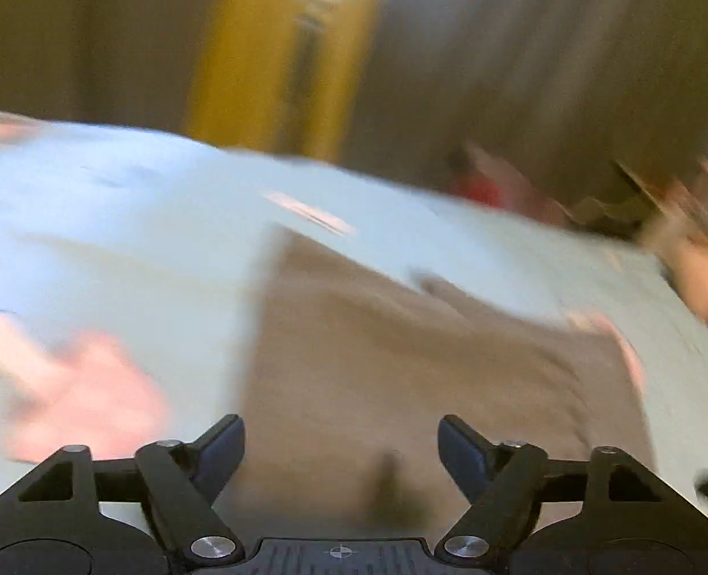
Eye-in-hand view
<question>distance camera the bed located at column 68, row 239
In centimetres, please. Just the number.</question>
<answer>29.1</answer>
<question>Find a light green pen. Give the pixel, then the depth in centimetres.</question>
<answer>No light green pen visible.</answer>
